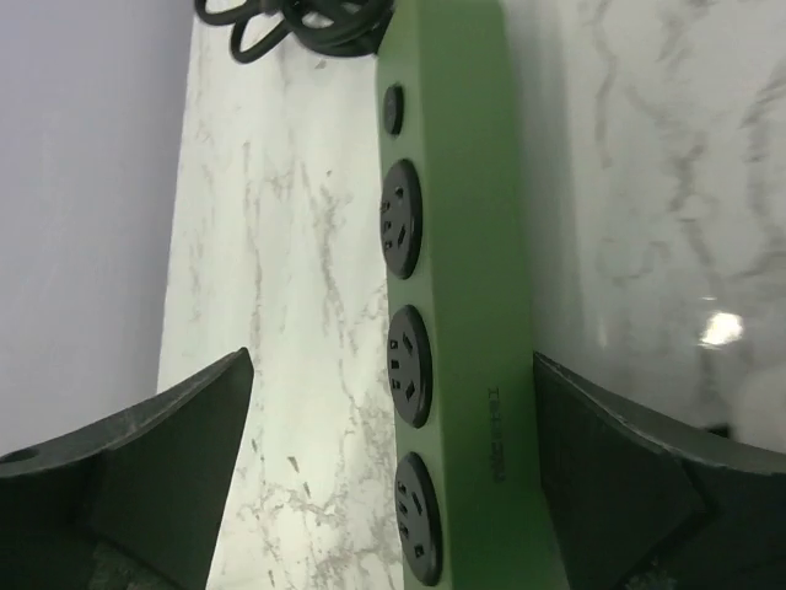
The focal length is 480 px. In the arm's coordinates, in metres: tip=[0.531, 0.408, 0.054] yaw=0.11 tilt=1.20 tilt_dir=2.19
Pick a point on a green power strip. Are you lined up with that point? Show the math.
Green power strip: pixel (451, 224)
Spot straight below the gripper: (390, 362)
Error right in the image ≈ 0.029 m
Error up in the image ≈ 0.039 m
Image right, in the arm's axes = (cos(yaw), sin(yaw)) = (cos(0.11), sin(0.11)) = (0.994, 0.110)
Image up, in the arm's axes = (-sin(yaw), cos(yaw)) = (-0.110, 0.994)
Move = error right × image right + error up × image up = 0.029 × (0.994, 0.110) + 0.039 × (-0.110, 0.994) = (0.025, 0.042) m
New position = tip + move = (0.531, 0.408) + (0.025, 0.042) = (0.556, 0.450) m
Distance to move = √(0.025² + 0.042²) = 0.049 m
Lined up (within 0.02 m)? 0.049 ≥ 0.02, so no
